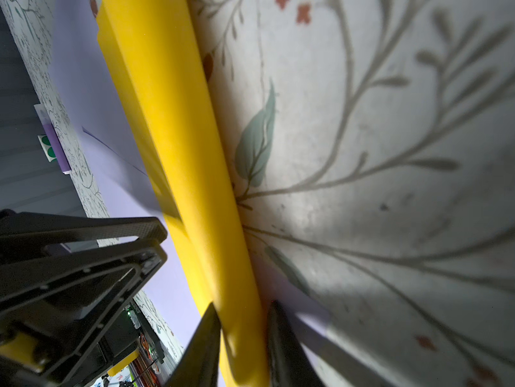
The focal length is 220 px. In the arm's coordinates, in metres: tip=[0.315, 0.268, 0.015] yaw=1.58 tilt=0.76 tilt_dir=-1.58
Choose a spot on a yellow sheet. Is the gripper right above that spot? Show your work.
Yellow sheet: pixel (145, 35)
Going straight down, the gripper lands at: (248, 313)
Error right in the picture: about -0.027 m
Error up in the picture: about 0.097 m
Picture right, in the arm's axes = (cos(yaw), sin(yaw)) = (cos(1.58), sin(1.58)) = (-0.009, 1.000)
Picture up, in the arm's axes = (-sin(yaw), cos(yaw)) = (-1.000, -0.009)
Move = error right * picture right + error up * picture up = -0.027 * (-0.009, 1.000) + 0.097 * (-1.000, -0.009) = (-0.097, -0.028) m
Target = tip + move = (0.315, 0.268) + (-0.097, -0.028) = (0.218, 0.240) m
Distance to move = sqrt((-0.097)^2 + (-0.028)^2) = 0.101 m
Lined up (within 0.02 m)? 0.101 >= 0.02, so no
